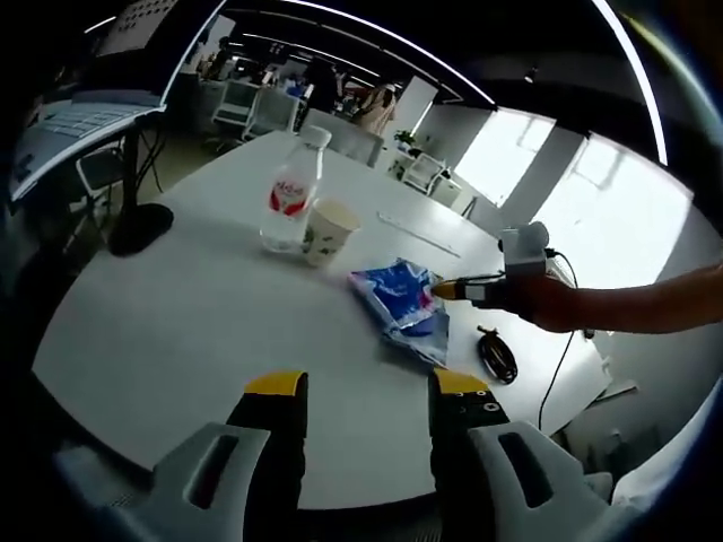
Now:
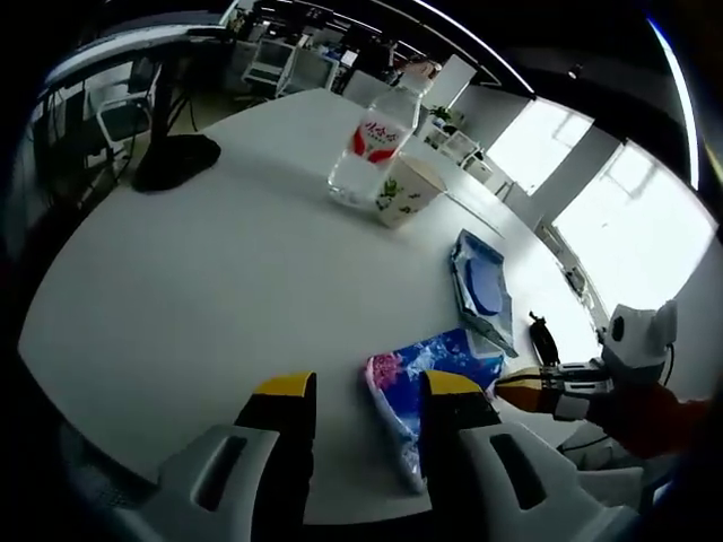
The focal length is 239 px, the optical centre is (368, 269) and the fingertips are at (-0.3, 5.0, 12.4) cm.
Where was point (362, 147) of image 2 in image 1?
[277, 203]
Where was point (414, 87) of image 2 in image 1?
[316, 142]
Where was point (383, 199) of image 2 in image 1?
[305, 244]
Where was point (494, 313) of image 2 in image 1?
[426, 333]
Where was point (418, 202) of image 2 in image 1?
[333, 243]
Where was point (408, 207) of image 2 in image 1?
[326, 248]
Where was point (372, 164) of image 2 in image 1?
[288, 216]
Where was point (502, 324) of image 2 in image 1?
[435, 343]
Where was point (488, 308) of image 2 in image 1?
[416, 330]
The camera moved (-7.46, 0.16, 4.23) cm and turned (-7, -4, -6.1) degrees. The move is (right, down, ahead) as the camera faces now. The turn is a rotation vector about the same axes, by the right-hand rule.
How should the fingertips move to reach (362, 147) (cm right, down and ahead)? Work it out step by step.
In image 1: (277, 203)
Lens distortion: too large to triangulate
Depth by eye ≈ 22.2 cm
Right of the camera ≈ -0.7 cm
Down from the camera ≈ -12.5 cm
From the fingertips = (right, down, depth) − fingertips = (-0.7, -12.5, 22.2) − (-0.3, 5.0, 12.4) = (-0.4, -17.5, 9.8) cm
Between the fingers? no
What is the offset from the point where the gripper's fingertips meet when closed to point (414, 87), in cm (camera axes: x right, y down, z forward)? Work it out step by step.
In image 1: (316, 142)
Lens distortion: too large to triangulate
Depth by eye ≈ 18.4 cm
Right of the camera ≈ 4.5 cm
Down from the camera ≈ -18.1 cm
From the fingertips = (right, down, depth) − fingertips = (4.5, -18.1, 18.4) − (-0.3, 5.0, 12.4) = (4.8, -23.1, 6.0) cm
Between the fingers? no
